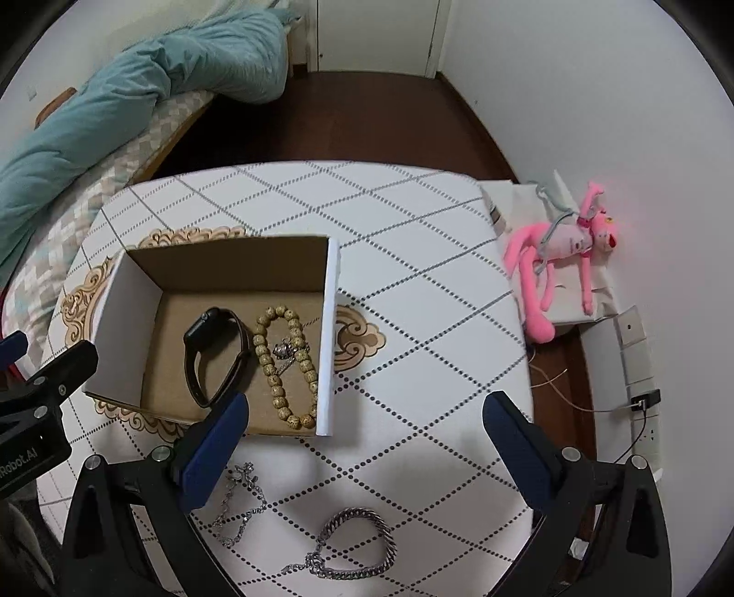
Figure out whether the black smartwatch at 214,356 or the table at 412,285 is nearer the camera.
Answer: The black smartwatch
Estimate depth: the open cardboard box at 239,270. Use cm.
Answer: 20.0 cm
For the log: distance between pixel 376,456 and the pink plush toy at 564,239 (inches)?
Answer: 25.1 in
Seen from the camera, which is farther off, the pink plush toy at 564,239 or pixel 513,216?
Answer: Pixel 513,216
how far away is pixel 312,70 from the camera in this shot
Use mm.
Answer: 1496 mm
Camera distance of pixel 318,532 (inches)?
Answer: 6.1 in
